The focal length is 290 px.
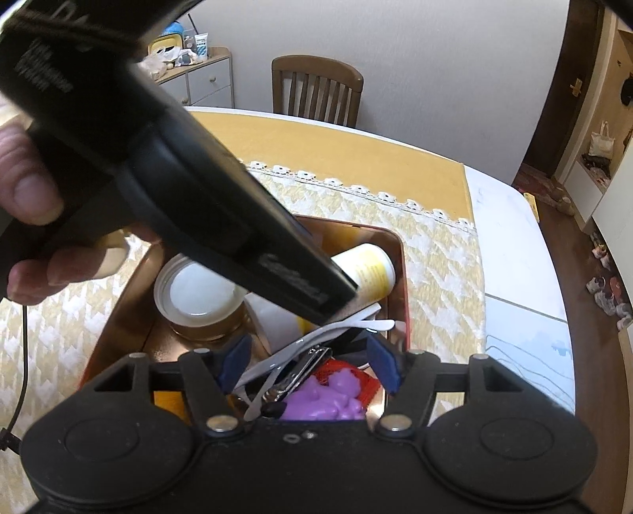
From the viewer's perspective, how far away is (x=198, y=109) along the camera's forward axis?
0.534 m

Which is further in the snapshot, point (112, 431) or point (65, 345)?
point (65, 345)

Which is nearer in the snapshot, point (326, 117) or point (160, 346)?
point (160, 346)

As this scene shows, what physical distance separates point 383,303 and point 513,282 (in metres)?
0.178

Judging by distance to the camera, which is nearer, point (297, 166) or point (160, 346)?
point (160, 346)

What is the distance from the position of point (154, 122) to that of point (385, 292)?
0.628 ft

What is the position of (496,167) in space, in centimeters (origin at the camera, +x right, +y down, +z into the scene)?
(77.5, -42.9, 99.7)

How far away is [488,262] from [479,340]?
0.109m

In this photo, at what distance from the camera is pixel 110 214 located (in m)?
0.080

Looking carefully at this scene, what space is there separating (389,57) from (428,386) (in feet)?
3.739

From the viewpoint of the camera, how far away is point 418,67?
831mm

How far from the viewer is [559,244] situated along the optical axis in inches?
58.37

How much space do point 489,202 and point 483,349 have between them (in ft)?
0.828

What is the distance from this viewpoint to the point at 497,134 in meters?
0.895

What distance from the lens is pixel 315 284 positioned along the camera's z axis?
84 millimetres

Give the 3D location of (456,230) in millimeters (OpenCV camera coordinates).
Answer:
(172, -47, 316)

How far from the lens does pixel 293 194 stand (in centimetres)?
34.1

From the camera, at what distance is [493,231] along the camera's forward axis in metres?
0.325

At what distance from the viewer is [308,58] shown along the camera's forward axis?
88.5 centimetres

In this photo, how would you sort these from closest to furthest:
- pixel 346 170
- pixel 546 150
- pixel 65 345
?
pixel 65 345, pixel 346 170, pixel 546 150

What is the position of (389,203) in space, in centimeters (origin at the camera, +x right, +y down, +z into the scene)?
(9.4, -7.8, 33.6)

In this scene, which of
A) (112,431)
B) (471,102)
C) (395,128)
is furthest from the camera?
(395,128)

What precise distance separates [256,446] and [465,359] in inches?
8.59
